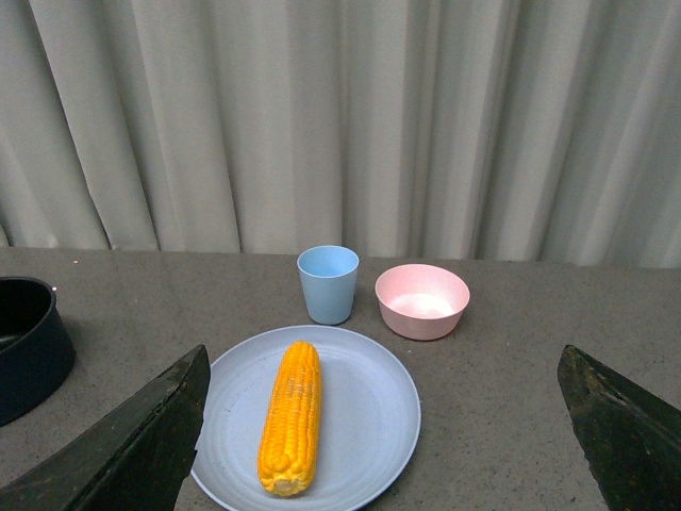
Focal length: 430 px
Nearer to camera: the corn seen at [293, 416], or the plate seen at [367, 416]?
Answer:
the corn
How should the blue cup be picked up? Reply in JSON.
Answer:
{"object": "blue cup", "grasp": "close the jaws gently around its sides", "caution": "keep it upright and avoid bumping its neighbours"}
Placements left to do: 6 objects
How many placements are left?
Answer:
There are 6 objects left to place.
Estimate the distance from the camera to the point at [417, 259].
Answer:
71.7 cm
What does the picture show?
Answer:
A corn cob lies on a pale plate on a grey surface, with a blue cup, a pink bowl and a black container nearby and a light curtain behind.
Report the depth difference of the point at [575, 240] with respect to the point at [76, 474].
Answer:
62.8 cm
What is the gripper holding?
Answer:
The gripper isn't holding anything.
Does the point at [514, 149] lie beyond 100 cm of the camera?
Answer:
no
